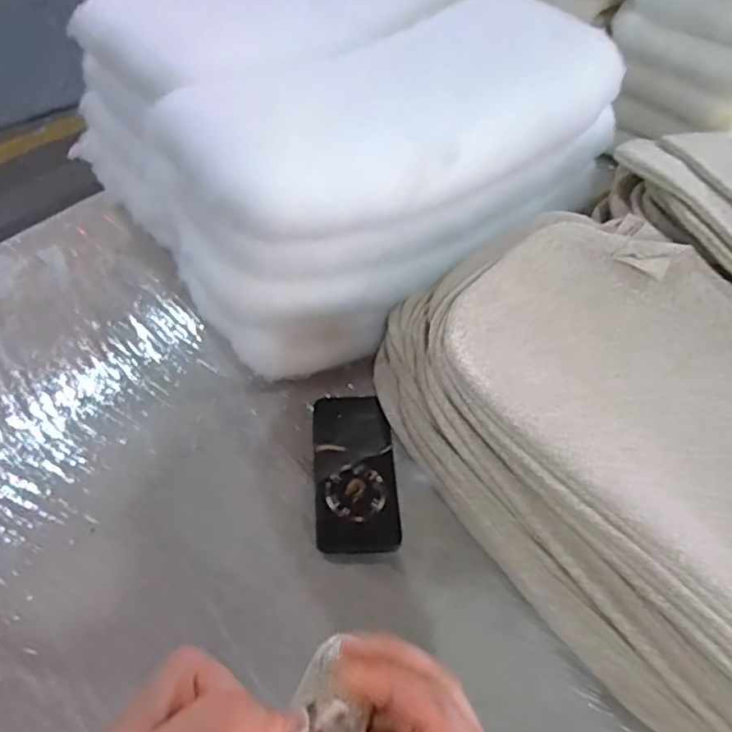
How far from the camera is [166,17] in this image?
2.154 feet

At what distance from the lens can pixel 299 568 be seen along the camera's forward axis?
583 millimetres

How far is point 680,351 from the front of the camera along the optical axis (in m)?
0.55

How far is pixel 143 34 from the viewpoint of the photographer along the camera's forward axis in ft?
2.06

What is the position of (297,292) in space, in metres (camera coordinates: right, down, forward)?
(-0.064, -0.068, 0.578)

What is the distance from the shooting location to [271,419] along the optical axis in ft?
2.19

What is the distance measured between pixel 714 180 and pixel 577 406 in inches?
11.60

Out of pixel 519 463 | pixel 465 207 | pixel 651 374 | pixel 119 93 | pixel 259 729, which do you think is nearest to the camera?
pixel 259 729

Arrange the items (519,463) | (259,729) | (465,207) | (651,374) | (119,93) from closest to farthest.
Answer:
(259,729)
(519,463)
(651,374)
(465,207)
(119,93)

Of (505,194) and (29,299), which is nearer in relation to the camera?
(505,194)

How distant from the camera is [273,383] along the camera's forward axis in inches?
27.03

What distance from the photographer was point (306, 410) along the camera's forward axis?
2.221 feet

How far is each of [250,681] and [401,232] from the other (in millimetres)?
399

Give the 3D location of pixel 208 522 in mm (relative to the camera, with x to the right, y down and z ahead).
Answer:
(-152, 150, 610)

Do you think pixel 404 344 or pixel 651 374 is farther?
pixel 404 344

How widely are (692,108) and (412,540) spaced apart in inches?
25.80

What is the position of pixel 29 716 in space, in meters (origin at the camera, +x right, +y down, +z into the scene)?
(-0.269, 0.280, 0.507)

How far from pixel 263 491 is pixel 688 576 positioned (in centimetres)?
36.9

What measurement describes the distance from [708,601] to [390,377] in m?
0.34

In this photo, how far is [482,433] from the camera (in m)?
0.50

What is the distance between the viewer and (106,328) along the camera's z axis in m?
0.75

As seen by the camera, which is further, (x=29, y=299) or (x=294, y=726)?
(x=29, y=299)

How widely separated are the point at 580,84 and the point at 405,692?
570 mm
